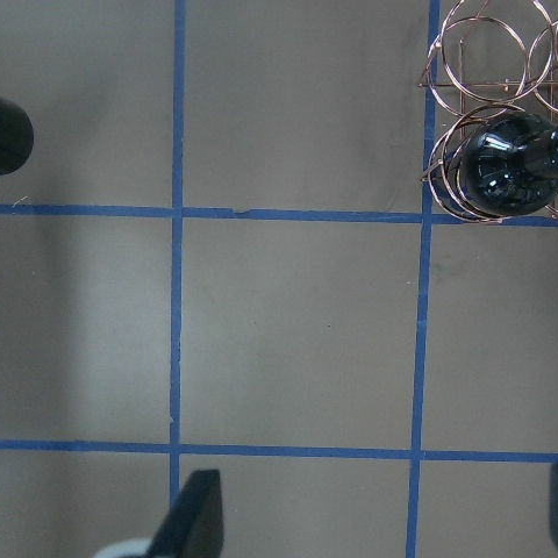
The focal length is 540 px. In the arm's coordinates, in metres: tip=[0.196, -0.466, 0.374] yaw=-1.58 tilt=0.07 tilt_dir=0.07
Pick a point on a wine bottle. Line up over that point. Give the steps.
Wine bottle: at (516, 162)
Where the gripper would land: (357, 327)
Offset right in the image: about 0.098 m
Offset up in the image: about 0.126 m
Image right, in the arm's axes = (cos(yaw), sin(yaw)) = (cos(-1.58), sin(-1.58)) = (-0.009, -1.000)
Image up, in the arm's axes = (-sin(yaw), cos(yaw)) = (1.000, -0.009)
Move = offset right * image right + offset up * image up = 0.098 * (-0.009, -1.000) + 0.126 * (1.000, -0.009) = (0.125, -0.099) m
Target = tip + move = (0.196, -0.466) + (0.125, -0.099) = (0.321, -0.565) m
Distance to move = sqrt(0.125^2 + (-0.099)^2) = 0.159 m
Lined up before moving (within 0.02 m)? 0.159 >= 0.02, so no
